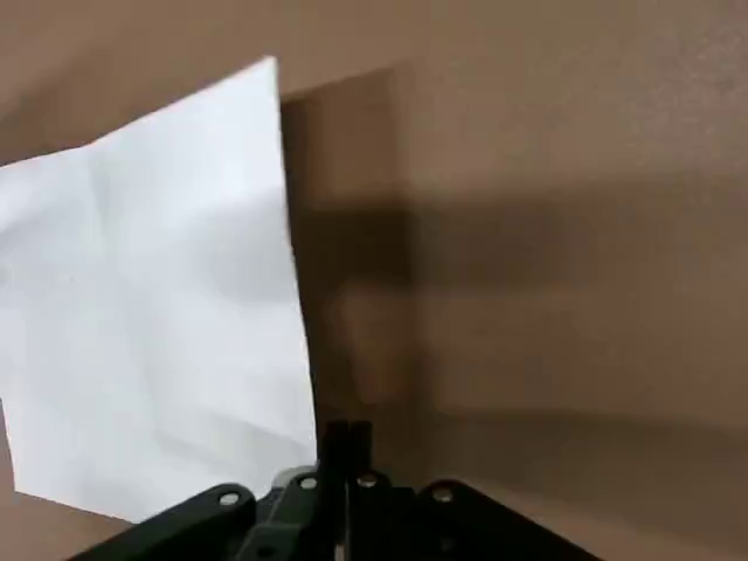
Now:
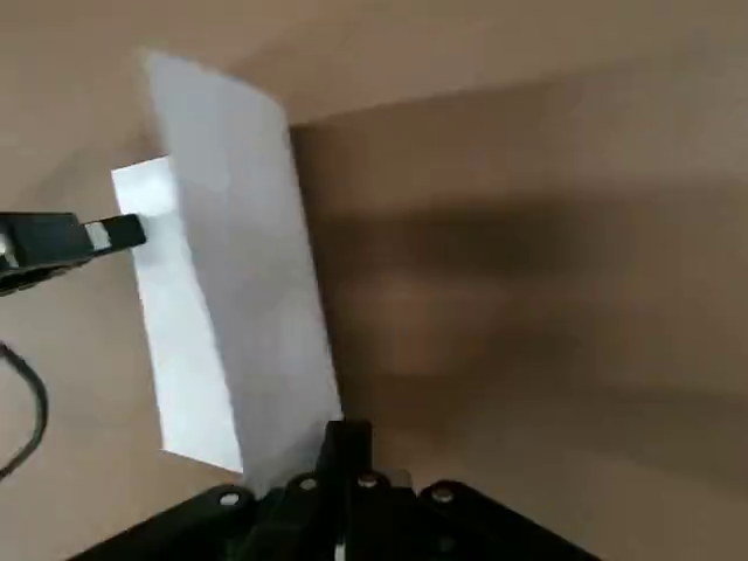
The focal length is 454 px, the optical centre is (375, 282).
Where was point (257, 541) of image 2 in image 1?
on the gripper
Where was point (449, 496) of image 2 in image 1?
on the gripper
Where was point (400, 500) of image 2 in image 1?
on the gripper
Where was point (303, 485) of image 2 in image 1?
on the gripper
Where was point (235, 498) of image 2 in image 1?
on the gripper
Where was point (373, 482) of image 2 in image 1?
on the gripper
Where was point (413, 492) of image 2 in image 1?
on the gripper
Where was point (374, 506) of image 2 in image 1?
on the gripper
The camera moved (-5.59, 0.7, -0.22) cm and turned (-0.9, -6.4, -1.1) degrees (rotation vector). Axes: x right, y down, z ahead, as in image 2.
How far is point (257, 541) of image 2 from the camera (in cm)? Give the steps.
Same point in image 1: it moves with the camera, so can't triangulate
Estimated depth ~ 8.1 cm
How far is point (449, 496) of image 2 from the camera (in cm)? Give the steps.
Same point in image 1: it moves with the camera, so can't triangulate
Estimated depth ~ 10.1 cm
